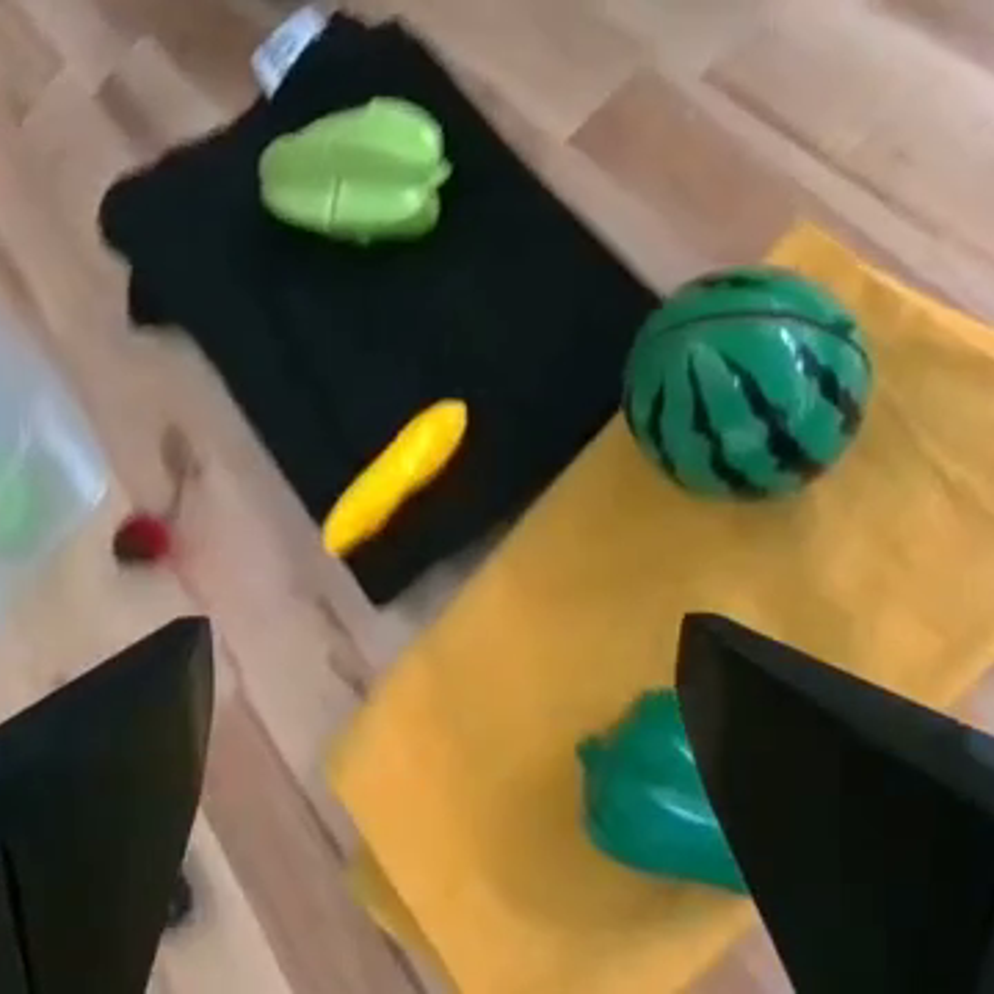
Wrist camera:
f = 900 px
Input: Which direction, left or right, in the camera's frame, would you tell someone to slide the gripper so it sits level with the plain dark green pepper at pixel <650, 818> side to side?
Output: right
Input: Discarding the one that sits higher in the picture, which of the plain dark green pepper at pixel <650, 818> or the striped green watermelon is kept?
Output: the plain dark green pepper
Input: Would a gripper nudging the striped green watermelon straight to the image's closest side edge push it left or right?
Output: right
